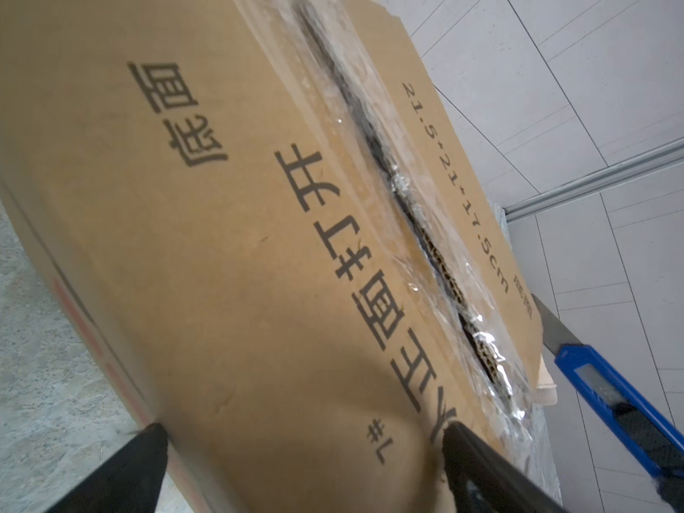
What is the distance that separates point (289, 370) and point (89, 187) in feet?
0.200

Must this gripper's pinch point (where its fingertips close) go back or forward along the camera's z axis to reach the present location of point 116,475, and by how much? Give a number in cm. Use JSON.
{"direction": "back", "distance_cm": 3.0}

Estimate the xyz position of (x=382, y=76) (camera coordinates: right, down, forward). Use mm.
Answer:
(19, -84, 152)

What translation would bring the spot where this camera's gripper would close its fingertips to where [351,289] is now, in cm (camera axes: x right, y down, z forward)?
(1.6, -4.6, 0.3)

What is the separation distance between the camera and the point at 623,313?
0.660m

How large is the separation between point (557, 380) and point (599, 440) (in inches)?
4.54

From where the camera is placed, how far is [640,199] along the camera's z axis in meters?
0.689

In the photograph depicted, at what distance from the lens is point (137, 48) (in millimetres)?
69

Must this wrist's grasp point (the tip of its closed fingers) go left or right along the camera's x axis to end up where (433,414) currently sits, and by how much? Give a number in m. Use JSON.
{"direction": "right", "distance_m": 0.044}

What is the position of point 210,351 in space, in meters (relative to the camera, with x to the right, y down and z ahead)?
(-0.031, 0.021, 0.062)

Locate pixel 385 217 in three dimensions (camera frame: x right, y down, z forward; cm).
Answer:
(1.6, -1.4, 11.7)

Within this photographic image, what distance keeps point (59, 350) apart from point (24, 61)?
0.613 feet

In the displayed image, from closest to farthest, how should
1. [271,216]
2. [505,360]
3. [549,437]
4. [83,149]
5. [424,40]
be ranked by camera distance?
[83,149] < [271,216] < [505,360] < [424,40] < [549,437]

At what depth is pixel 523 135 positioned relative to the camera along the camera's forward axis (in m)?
0.641

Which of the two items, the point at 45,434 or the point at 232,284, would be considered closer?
the point at 232,284

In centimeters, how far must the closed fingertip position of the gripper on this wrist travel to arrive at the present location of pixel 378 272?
5.8

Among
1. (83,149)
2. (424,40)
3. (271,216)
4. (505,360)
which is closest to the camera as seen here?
(83,149)

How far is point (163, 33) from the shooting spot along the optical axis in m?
0.075

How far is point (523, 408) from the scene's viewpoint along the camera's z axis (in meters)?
0.143

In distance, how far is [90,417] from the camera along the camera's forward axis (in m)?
0.163

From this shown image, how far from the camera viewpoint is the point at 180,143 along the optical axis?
70mm

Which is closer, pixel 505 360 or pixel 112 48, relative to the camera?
pixel 112 48

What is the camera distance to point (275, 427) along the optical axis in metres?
0.067

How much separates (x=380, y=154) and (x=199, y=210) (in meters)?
0.084

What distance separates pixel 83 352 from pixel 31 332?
31mm

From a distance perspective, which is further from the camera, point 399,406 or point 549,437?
point 549,437
